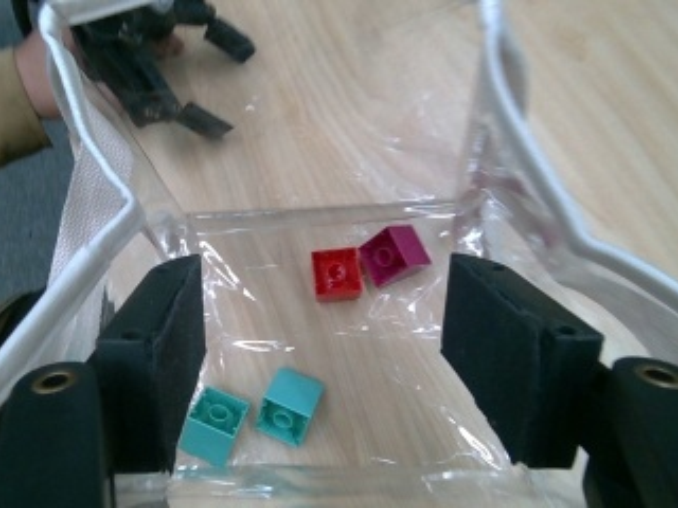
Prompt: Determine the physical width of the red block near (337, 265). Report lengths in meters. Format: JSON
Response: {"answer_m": 0.030}

